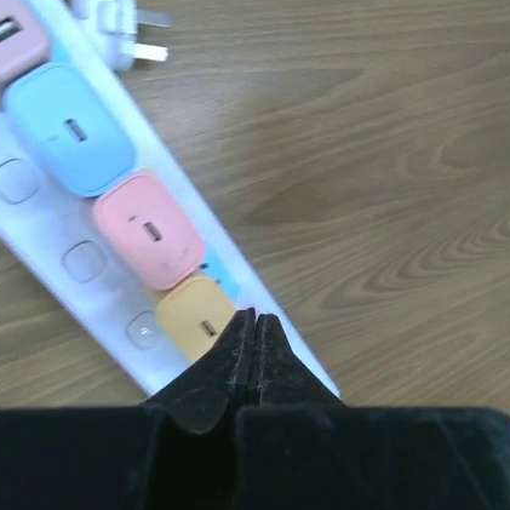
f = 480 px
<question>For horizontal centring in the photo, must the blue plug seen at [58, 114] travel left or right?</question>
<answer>right</answer>
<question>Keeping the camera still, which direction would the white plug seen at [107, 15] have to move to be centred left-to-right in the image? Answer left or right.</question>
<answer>right</answer>
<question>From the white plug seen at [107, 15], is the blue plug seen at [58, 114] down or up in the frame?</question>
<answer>down</answer>
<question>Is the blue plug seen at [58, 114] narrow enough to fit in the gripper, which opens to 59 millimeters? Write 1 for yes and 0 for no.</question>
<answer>1</answer>
